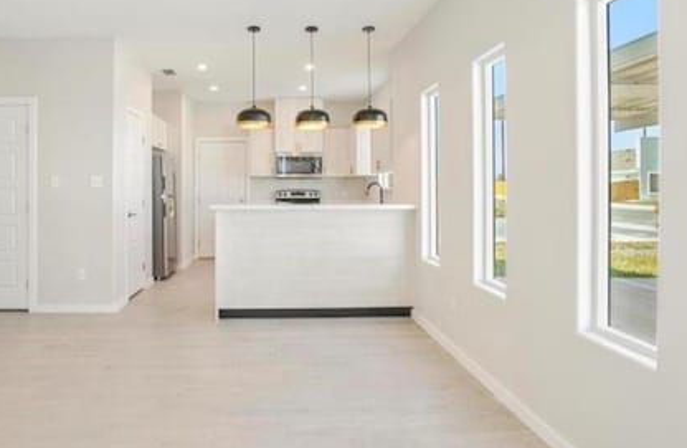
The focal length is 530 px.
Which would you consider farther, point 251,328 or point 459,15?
point 251,328

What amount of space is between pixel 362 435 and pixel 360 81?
19.0 feet

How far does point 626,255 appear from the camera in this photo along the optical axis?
231cm

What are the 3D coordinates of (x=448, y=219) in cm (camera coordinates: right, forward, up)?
(77, 415, 4)

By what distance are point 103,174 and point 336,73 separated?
3340 millimetres

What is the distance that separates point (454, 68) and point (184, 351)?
2848mm

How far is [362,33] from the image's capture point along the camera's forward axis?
16.6 ft

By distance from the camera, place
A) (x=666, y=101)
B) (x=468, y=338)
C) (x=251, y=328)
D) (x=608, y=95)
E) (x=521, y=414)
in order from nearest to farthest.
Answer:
(x=666, y=101) < (x=608, y=95) < (x=521, y=414) < (x=468, y=338) < (x=251, y=328)

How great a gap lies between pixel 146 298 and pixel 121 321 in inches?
41.7

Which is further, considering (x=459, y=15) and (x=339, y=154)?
(x=339, y=154)

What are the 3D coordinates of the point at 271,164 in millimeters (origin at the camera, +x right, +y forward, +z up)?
(-1203, 8674, 983)

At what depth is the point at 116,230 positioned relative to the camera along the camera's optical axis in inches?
203

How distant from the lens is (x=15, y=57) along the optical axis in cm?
484

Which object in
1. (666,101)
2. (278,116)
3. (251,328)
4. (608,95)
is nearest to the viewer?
(666,101)

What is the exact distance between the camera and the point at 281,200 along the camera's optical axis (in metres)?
8.89

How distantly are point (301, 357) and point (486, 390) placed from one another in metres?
1.24

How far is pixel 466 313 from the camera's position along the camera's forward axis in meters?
3.75

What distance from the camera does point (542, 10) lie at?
8.76 ft

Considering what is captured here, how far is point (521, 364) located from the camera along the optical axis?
294 centimetres

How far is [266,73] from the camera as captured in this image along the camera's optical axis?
6896mm

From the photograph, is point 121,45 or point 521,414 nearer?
point 521,414

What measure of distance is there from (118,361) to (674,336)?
3210 mm

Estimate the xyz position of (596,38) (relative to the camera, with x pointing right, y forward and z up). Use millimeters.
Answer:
(1062, 2387, 788)
